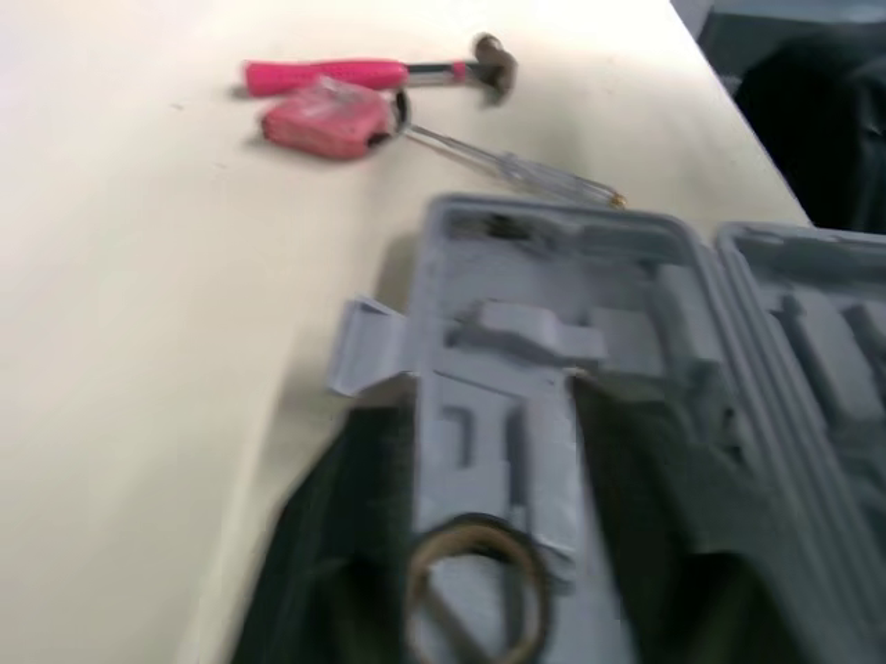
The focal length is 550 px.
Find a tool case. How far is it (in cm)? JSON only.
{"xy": [724, 429], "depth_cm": 17.8}
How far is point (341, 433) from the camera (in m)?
0.08
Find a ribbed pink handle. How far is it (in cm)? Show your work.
Position in the image: (269, 79)
Edge pixels: (245, 79), (407, 75)
Span in the image = sqrt((407 - 245)^2 + (79 - 75)^2) = 162 px
Actual span: about 9.9 cm
Distance from the camera = focal length * actual span / span in the image = 550 * 9.9 / 162 = 33.6 cm
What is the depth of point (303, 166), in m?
0.28
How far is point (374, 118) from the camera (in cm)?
29.9
